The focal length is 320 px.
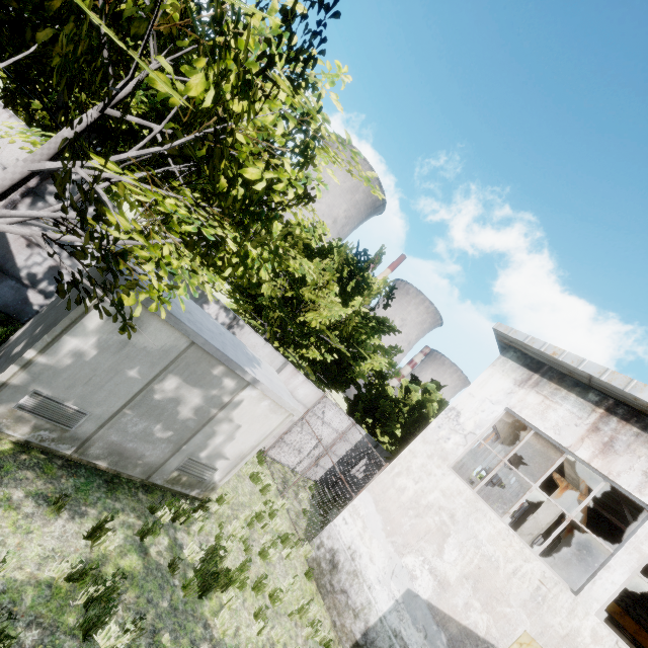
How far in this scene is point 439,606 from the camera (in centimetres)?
815

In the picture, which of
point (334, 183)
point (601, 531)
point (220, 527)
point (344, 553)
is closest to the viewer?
point (220, 527)

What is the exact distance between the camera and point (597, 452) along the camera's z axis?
8.38 m

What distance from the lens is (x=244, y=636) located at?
647cm

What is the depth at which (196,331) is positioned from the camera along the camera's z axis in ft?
20.9

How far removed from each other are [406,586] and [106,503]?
7.77m

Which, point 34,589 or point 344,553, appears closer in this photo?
point 34,589

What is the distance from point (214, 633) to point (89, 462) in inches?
158

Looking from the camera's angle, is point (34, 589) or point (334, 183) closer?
point (34, 589)

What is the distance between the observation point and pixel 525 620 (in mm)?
7289

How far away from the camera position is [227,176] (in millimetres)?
3512

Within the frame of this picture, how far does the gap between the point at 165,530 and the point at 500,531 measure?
26.8ft

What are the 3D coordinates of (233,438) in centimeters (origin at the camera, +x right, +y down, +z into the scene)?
(-225, 286, 805)

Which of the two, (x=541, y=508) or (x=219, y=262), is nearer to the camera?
(x=219, y=262)

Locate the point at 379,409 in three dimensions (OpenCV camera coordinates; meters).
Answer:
(3.15, 4.88, 18.48)

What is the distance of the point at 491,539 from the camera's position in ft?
27.6

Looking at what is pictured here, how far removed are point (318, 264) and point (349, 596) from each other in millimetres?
9918

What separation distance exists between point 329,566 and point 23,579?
8.11m

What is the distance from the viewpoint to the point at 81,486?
609 cm

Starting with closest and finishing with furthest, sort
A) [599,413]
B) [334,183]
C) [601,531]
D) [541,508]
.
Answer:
[599,413] → [541,508] → [601,531] → [334,183]

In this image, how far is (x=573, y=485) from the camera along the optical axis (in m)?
11.4

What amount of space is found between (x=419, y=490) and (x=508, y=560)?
265cm

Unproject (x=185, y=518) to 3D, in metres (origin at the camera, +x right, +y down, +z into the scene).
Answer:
(-3.13, 4.42, 7.34)
